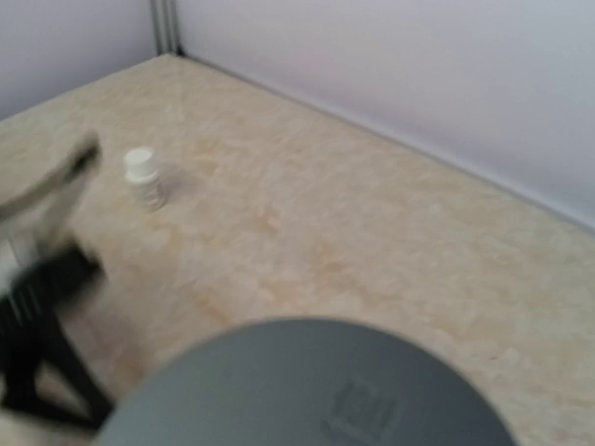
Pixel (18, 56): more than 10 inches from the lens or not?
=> Yes
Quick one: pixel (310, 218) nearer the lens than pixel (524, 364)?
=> No
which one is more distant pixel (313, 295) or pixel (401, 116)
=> Probably pixel (401, 116).
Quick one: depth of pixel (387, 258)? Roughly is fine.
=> About 18 inches.
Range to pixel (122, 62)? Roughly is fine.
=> Around 33 inches.
